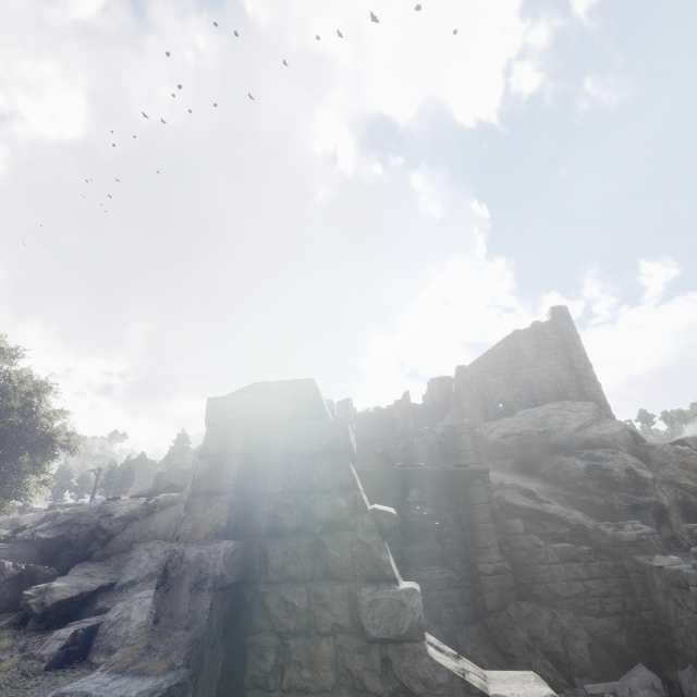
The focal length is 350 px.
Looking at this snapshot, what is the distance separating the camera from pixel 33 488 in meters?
20.7

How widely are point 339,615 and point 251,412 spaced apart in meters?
2.63

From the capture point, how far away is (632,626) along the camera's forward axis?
34.9 ft

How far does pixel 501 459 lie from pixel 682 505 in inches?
305

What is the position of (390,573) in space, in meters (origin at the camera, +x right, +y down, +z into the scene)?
(0.47, 2.52, 3.91)

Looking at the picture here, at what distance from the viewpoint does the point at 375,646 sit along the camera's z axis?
3637mm

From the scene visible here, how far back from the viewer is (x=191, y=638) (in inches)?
126

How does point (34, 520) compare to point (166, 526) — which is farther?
point (34, 520)

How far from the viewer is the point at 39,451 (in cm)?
1989

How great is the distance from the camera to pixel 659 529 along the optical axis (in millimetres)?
14992

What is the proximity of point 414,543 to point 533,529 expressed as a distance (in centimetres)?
500

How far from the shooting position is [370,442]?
1444cm

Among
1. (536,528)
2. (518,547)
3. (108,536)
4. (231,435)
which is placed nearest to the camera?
(231,435)

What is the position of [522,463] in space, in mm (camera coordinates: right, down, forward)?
(9618, 6362, 19297)

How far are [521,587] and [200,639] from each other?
12.1 m

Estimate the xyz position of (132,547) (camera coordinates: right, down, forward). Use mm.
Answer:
(-12988, 11941, 20938)

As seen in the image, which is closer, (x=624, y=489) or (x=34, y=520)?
(x=624, y=489)

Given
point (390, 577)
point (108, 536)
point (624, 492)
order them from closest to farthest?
1. point (390, 577)
2. point (624, 492)
3. point (108, 536)

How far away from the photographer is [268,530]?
14.1 ft

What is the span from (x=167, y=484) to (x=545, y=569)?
44691 mm

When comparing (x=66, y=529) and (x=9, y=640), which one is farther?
(x=66, y=529)

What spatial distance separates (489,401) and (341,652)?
86.8ft

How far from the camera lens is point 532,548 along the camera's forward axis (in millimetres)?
11953
